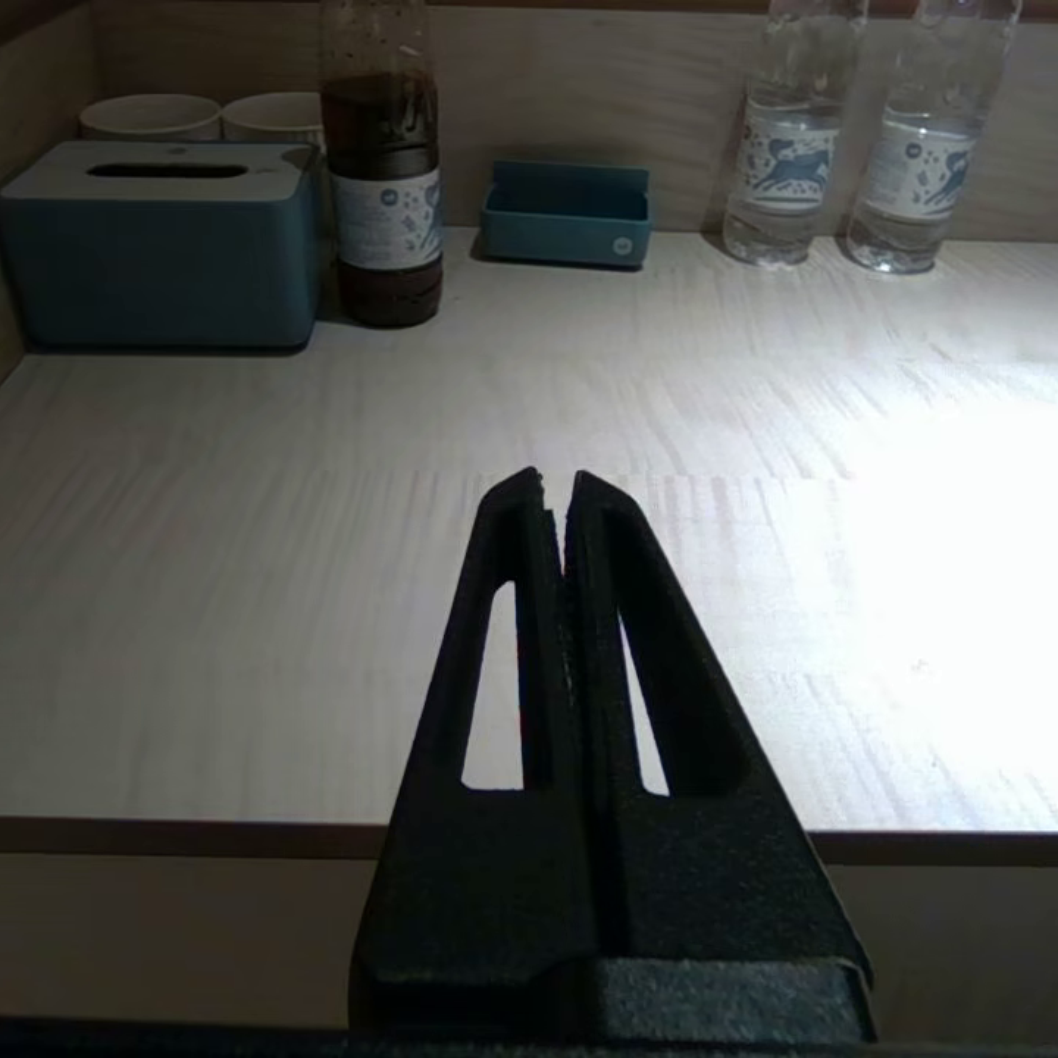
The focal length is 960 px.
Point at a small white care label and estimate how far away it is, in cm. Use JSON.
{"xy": [385, 207], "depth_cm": 53.8}
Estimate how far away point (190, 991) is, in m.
0.37
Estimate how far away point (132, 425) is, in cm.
49.4
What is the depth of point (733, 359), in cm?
56.5
